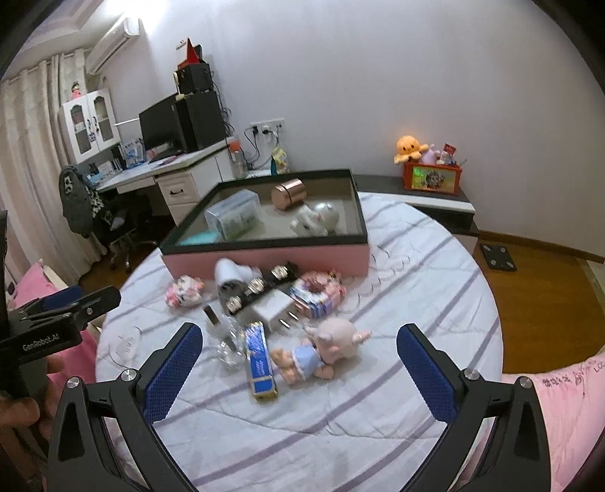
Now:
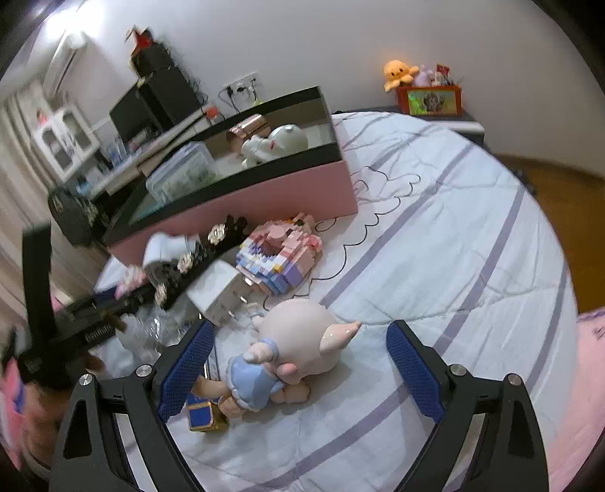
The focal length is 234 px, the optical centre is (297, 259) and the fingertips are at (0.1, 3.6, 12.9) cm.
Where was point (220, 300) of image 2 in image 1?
[279, 315]
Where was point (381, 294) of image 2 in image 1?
[378, 323]
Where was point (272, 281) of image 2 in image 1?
[317, 308]
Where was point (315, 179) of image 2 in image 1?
[347, 251]
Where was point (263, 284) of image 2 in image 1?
[311, 309]
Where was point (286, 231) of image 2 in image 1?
[327, 280]
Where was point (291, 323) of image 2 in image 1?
[338, 328]
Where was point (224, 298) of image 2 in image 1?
[281, 314]
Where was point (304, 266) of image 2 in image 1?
[335, 302]
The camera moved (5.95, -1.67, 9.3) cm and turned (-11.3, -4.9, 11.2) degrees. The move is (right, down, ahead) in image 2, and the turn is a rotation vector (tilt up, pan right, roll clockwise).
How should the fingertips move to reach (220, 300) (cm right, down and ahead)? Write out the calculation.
In image 1: (279, 315)
Lens distortion: small
Corrected for the turn = (279, 315) rotated by (11.3, 4.9, -11.2) degrees = (306, 268)
Disparity in x = 306 − 220 = 86 px
Pixels from centre = 306 − 297 = 9 px
Depth = (focal length × move right − pixels from centre × move ahead) / disparity = (234 × 5.95 − 9 × 9.3) / 86 = (1392.3 − 83.7) / 86 = 1308.6 / 86 = 15.2 cm
Right of the camera ≈ -5.3 cm
Down from the camera ≈ 2.8 cm
From the fingertips = (right, down, depth) − fingertips = (-5.3, 2.8, 15.2) − (0.1, 3.6, 12.9) = (-5.4, -0.8, 2.3) cm
Between the fingers? no
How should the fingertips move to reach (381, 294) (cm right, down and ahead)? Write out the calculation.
In image 1: (378, 323)
Lens distortion: too large to triangulate
Estimated depth ≈ 12.5 cm
Right of the camera ≈ 4.7 cm
Down from the camera ≈ 2.0 cm
From the fingertips = (right, down, depth) − fingertips = (4.7, 2.0, 12.5) − (0.1, 3.6, 12.9) = (4.6, -1.6, -0.4) cm
Between the fingers? maybe
